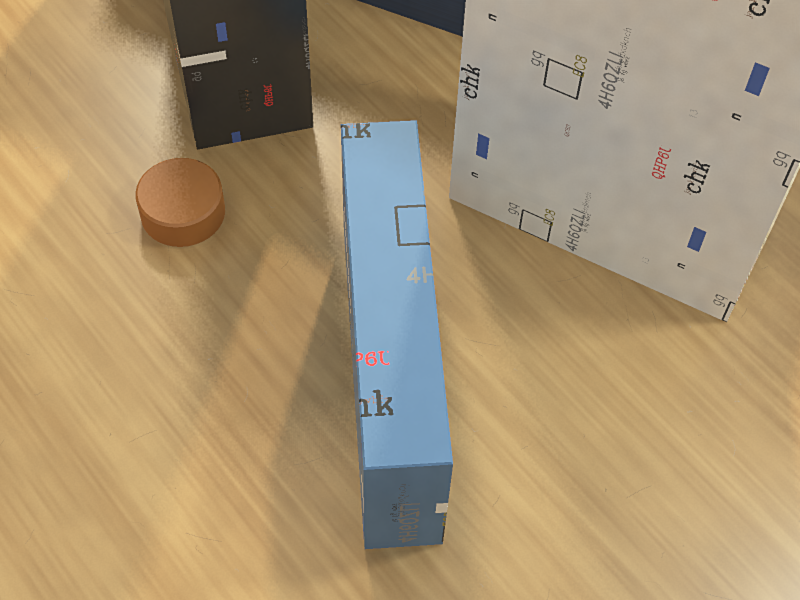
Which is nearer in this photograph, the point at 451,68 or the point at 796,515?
the point at 796,515

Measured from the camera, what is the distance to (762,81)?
20.33 inches

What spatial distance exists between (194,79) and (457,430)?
0.720 feet

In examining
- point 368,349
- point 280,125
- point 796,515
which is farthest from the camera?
point 280,125

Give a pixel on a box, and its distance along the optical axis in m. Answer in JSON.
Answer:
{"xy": [394, 338], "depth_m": 0.542}

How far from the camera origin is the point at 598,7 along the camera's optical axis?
0.53 meters

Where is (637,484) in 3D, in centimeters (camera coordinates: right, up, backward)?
(11.0, -8.6, -60.5)

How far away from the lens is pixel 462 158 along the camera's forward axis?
0.66 meters

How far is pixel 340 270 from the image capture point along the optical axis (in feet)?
2.18

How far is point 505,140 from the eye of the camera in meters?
0.63

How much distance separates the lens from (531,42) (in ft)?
1.85

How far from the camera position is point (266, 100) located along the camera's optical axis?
683 millimetres

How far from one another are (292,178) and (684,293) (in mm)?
213

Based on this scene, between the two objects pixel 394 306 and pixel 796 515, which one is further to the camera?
pixel 796 515

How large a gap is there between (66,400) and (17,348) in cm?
3.9

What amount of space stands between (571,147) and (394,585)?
0.21 m

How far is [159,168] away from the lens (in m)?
0.67

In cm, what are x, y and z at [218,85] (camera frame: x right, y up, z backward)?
(-9.2, 10.9, -66.4)
